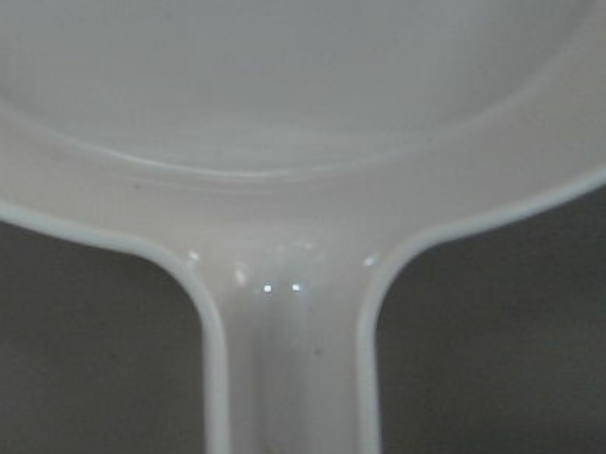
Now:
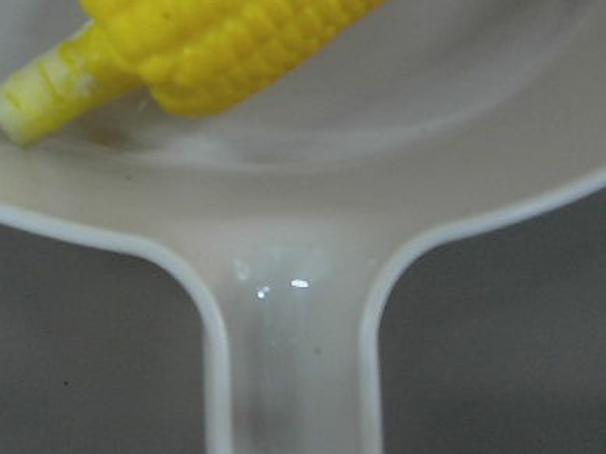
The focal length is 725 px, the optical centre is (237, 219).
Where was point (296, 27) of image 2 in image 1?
moved
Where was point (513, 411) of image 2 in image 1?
[574, 342]
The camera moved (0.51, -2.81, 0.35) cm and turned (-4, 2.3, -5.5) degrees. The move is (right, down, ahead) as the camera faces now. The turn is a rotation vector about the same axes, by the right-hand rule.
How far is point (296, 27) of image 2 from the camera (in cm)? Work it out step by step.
Same point in image 1: it moved, so can't triangulate
Depth by eye: about 15.4 cm
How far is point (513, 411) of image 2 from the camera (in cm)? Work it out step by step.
Same point in image 1: (574, 342)
Lens distortion: small
Without the rotation = (574, 342) rotated by (4, -2.3, 5.5) degrees = (525, 318)
Disparity in y = 318 - 411 = -93 px
Pixels from centre = 318 - 219 = 99 px
Depth = (focal length * move down - pixels from centre * move ahead) / disparity = (725 * (-2.81) - 99 * 0.35) / (-93) = (-2037.25 - 34.65) / (-93) = -2071.9 / (-93) = 22.3 cm
